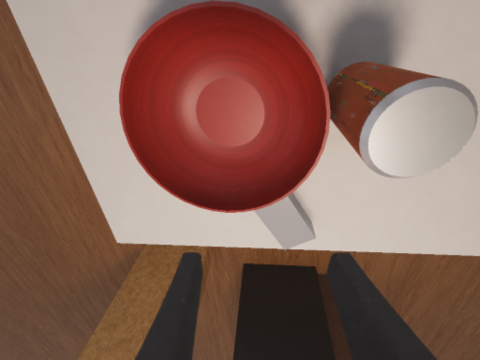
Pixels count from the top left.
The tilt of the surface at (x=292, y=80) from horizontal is 47°.
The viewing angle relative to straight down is 32°.
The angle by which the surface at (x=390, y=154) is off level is 0°.
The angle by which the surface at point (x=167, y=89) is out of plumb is 48°.
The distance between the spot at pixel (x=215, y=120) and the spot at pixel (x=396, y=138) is 19 cm.
